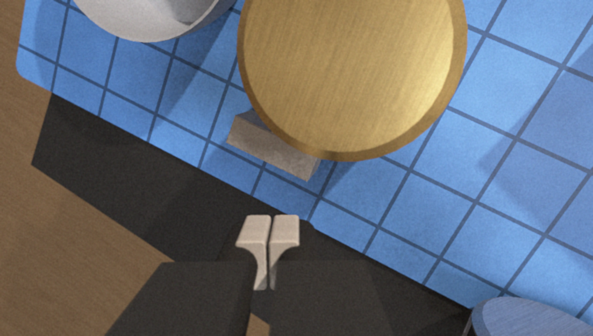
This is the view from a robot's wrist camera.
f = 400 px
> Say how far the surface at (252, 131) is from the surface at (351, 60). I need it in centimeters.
12.2
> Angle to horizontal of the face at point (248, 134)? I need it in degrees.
0
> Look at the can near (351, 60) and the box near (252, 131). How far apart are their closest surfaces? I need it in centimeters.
2.5
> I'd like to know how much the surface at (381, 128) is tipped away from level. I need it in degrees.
0
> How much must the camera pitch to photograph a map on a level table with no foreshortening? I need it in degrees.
21
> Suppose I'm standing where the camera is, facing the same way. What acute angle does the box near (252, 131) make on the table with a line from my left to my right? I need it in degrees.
22
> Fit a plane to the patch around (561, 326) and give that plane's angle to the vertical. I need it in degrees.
0
